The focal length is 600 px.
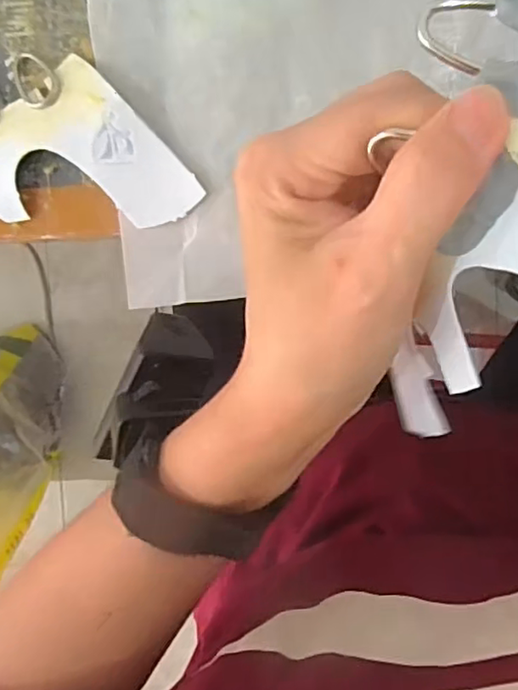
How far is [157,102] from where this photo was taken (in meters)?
0.284

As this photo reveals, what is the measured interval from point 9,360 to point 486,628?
0.996 m

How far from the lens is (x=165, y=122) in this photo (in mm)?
284

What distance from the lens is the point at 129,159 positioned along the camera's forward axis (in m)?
0.286

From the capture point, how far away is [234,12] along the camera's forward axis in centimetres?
27.6

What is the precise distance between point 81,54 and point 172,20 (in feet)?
0.157

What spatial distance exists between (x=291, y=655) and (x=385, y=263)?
162 mm

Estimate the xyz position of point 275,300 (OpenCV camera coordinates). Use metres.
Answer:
(0.005, -0.013, 0.162)

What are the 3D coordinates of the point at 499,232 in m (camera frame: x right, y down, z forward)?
(0.067, -0.031, 0.157)

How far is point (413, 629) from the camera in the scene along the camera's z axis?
23.5 centimetres

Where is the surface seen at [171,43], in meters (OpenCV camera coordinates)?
(-0.041, -0.146, 0.284)

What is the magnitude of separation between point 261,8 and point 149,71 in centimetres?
6.1

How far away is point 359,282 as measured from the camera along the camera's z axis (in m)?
0.147

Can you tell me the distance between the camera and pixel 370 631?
0.776 ft

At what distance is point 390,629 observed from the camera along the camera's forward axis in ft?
0.776

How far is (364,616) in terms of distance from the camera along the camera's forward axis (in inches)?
9.61

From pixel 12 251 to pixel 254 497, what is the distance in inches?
43.10

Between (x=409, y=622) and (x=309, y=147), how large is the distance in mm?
189
